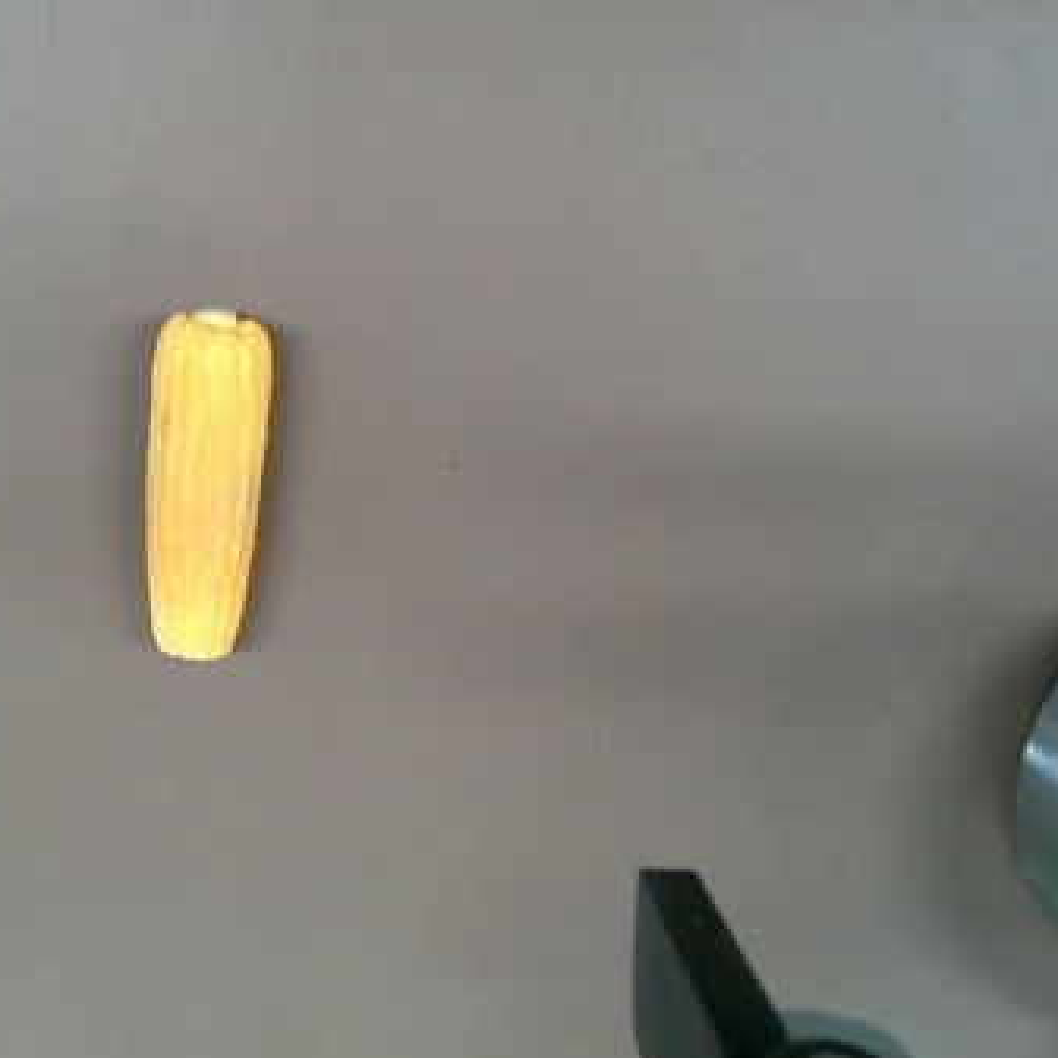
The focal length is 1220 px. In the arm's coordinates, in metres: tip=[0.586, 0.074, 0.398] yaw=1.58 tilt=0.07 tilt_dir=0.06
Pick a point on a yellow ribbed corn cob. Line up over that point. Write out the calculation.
Yellow ribbed corn cob: at (212, 363)
Spot straight below the gripper: (334, 424)
Gap right in the picture ≈ -0.050 m
Gap up in the picture ≈ 0.033 m
Picture right, in the arm's axes = (cos(yaw), sin(yaw)) = (cos(1.58), sin(1.58)) = (-0.009, 1.000)
Picture up, in the arm's axes = (-sin(yaw), cos(yaw)) = (-1.000, -0.009)
Move = gap right · picture right + gap up · picture up = -0.050 · (-0.009, 1.000) + 0.033 · (-1.000, -0.009) = (-0.033, -0.050) m
Goal = tip + move = (0.586, 0.074) + (-0.033, -0.050) = (0.553, 0.024) m
Distance to move = √((-0.033)² + (-0.050)²) = 0.060 m
Lined up to begin with (within 0.02 m)? 0.060 ≥ 0.02, so no
